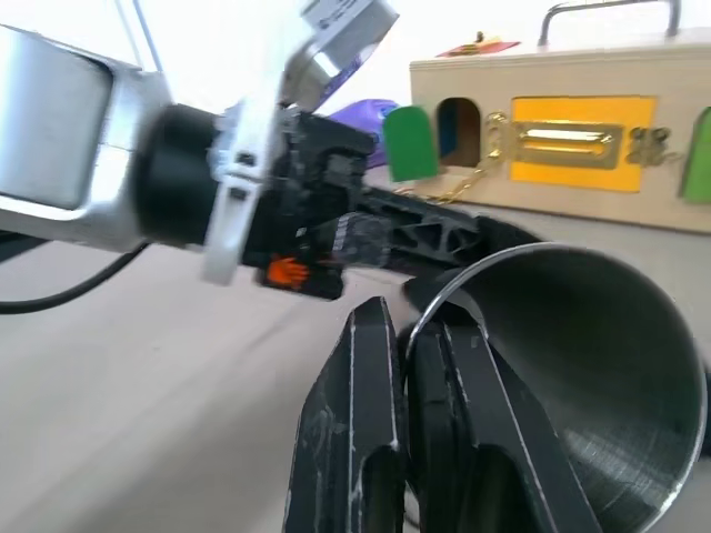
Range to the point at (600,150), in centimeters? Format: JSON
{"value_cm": 34.7}
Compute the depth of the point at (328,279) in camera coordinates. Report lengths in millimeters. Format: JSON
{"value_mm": 160}
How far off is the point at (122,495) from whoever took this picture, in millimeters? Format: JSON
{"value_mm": 207}
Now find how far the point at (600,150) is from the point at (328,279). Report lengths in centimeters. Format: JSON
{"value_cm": 29.6}
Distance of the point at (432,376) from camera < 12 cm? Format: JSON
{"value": true}
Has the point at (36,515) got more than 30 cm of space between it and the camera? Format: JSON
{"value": false}
